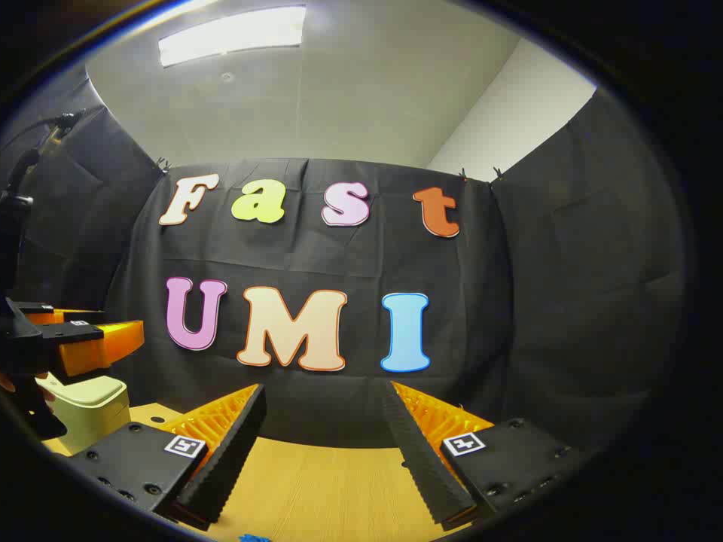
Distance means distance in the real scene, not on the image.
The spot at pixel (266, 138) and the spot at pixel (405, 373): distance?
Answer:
2.920 m
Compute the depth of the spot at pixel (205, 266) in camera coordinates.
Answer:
0.883 m
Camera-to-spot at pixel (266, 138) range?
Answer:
2.353 m
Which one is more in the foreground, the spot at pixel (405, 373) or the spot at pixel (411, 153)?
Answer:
the spot at pixel (405, 373)
